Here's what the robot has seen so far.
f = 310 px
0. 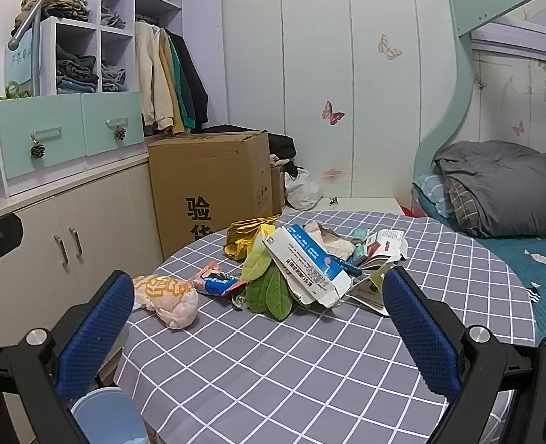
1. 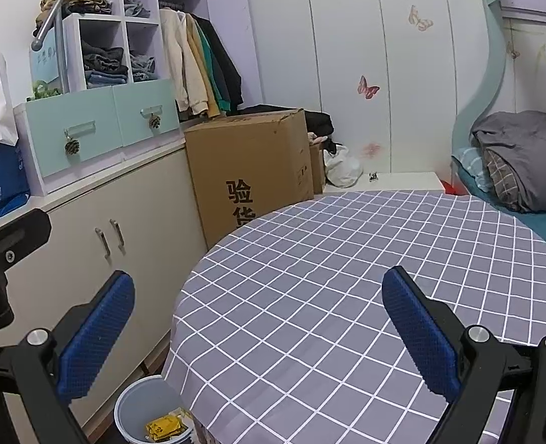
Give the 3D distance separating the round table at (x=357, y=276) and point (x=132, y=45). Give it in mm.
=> ~1432 mm
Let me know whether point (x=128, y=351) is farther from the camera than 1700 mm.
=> no
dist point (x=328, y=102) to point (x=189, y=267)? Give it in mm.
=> ~1152 mm
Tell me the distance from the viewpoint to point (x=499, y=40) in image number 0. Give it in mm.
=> ~1198 mm
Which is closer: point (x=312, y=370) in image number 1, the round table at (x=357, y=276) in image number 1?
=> point (x=312, y=370) in image number 1
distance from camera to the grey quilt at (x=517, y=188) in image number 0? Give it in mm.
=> ~965 mm
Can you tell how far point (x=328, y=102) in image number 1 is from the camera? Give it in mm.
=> ~1633 mm
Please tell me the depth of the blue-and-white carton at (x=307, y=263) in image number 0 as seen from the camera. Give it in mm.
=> ~346 mm
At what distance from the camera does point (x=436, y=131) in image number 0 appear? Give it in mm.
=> ~1527 mm
